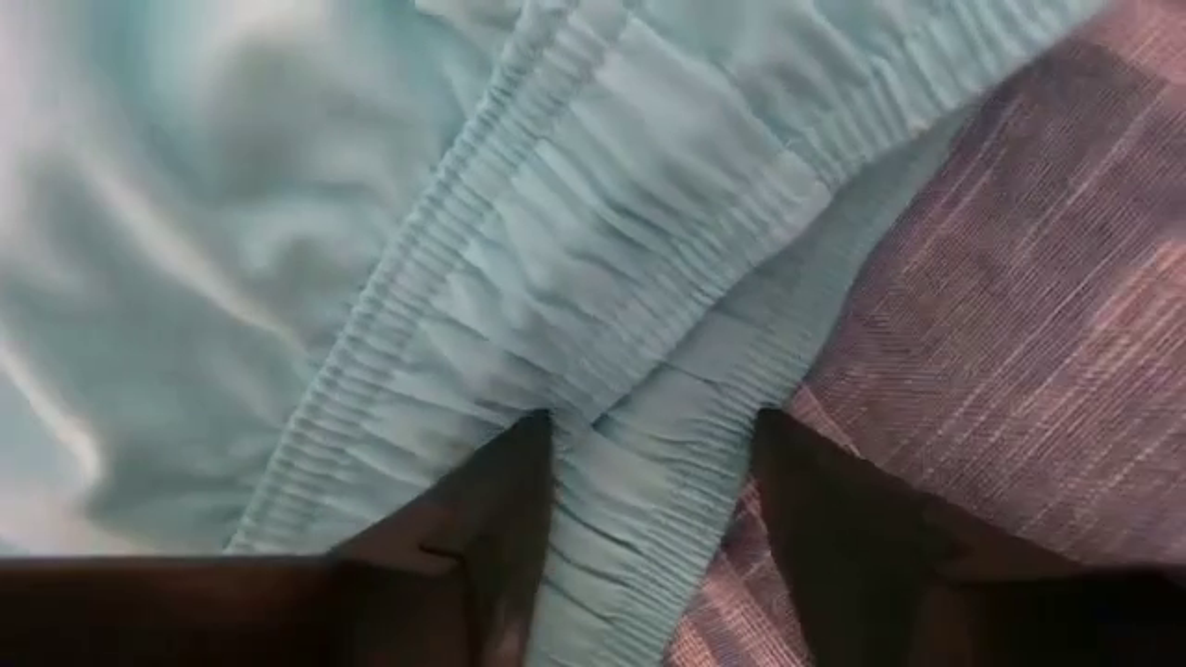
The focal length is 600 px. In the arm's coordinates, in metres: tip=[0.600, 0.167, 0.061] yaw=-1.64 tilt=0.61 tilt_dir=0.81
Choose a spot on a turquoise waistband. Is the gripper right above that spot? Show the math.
Turquoise waistband: at (647, 554)
Going straight down, the gripper lands at: (652, 438)
Gap right in the image ~ 0.000 m
Gap up in the image ~ -0.020 m
Image right, in the arm's axes = (cos(yaw), sin(yaw)) = (cos(-1.64), sin(-1.64)) = (-0.069, -0.998)
Image up, in the arm's axes = (-sin(yaw), cos(yaw)) = (0.998, -0.069)
Move = gap right * image right + gap up * image up = 0.000 * (-0.069, -0.998) + (-0.020) * (0.998, -0.069) = (-0.020, 0.001) m
Target = tip + move = (0.600, 0.167) + (-0.020, 0.001) = (0.580, 0.168) m
Distance to move = sqrt((-0.020)**2 + 0.001**2) = 0.02002 m
Lined up (within 0.02 m)? 0.02002 >= 0.02, so no
